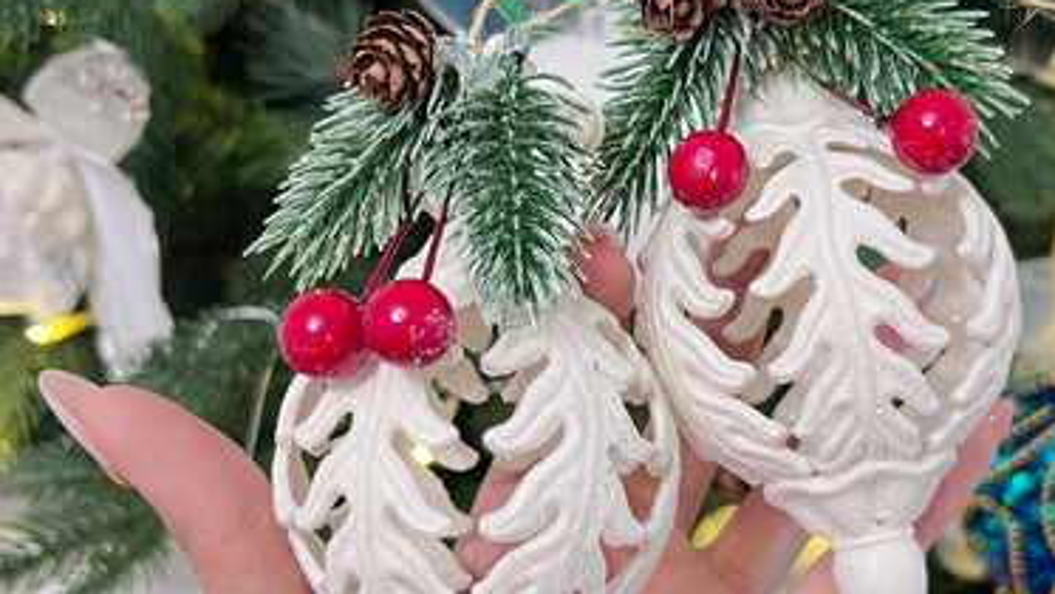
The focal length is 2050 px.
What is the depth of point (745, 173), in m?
0.407
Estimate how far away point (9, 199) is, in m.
0.551
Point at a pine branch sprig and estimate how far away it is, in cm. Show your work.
Pixel: (516, 185)
Edges: (513, 55), (519, 306)
Size in pixels = √((519 − 513)² + (306 − 55)²) = 251 px
Physical size ≈ 4.9 cm
Depth = focal length × physical size / size in pixels = 2050 × 4.9 / 251 = 40.0 cm
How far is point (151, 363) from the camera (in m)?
0.544
